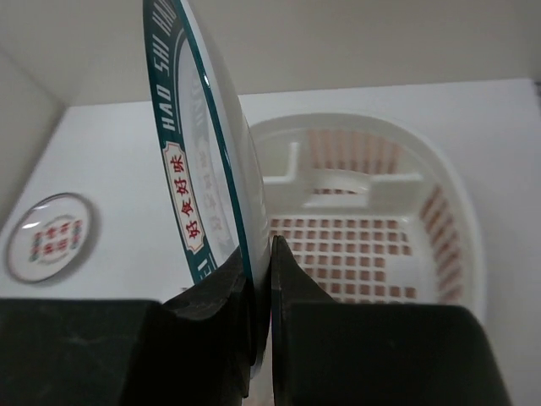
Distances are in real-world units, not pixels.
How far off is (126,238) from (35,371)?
0.685m

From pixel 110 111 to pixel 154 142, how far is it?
0.648 feet

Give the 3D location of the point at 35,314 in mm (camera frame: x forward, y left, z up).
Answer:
(33, 25, -12)

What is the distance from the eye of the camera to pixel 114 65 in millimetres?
743

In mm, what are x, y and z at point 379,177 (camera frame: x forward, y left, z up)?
(478, -146, 34)

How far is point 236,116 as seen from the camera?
107 millimetres

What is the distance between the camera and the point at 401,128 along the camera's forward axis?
43.6 cm

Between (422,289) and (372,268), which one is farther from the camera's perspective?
(372,268)

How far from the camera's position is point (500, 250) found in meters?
0.493

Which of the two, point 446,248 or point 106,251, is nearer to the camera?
point 446,248

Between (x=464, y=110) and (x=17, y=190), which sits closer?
(x=464, y=110)

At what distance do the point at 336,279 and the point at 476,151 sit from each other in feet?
1.102

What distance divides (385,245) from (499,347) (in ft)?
0.645

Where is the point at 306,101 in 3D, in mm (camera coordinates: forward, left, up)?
(716, -62, 213)

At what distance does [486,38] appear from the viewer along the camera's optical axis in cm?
56.8

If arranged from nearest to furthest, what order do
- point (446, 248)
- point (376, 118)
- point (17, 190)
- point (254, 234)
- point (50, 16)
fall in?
point (254, 234) < point (446, 248) < point (376, 118) < point (50, 16) < point (17, 190)

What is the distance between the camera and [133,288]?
1.964 feet

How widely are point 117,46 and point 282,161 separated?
0.457 m

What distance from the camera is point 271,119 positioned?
49.7cm

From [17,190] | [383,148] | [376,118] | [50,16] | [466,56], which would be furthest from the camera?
[17,190]

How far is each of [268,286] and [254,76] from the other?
2.288ft

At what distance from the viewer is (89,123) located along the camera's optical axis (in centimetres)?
84.5

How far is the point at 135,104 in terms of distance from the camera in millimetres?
839
